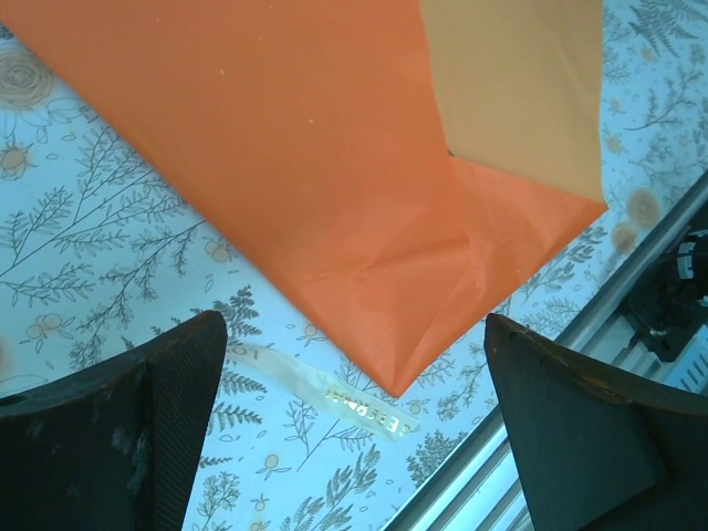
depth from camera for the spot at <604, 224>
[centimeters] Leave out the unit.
39.0
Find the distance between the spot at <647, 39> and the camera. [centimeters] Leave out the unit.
43.8
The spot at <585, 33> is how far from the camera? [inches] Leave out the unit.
16.3
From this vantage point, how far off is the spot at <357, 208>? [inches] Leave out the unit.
12.7
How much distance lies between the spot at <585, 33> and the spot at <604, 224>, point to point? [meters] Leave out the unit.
0.187
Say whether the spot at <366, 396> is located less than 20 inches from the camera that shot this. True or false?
True.
